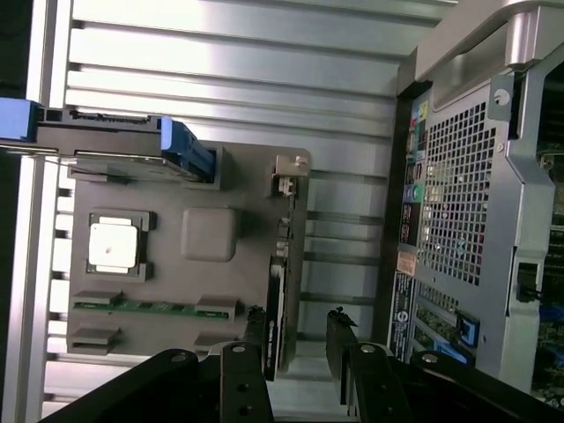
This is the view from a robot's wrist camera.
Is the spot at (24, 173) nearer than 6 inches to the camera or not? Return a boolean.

False

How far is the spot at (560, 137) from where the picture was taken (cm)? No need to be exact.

32 centimetres.

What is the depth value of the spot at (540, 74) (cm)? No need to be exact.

19 centimetres.

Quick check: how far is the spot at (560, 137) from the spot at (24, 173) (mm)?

505 millimetres.

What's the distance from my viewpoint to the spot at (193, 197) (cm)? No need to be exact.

33 centimetres.

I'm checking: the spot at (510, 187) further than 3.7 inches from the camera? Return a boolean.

True

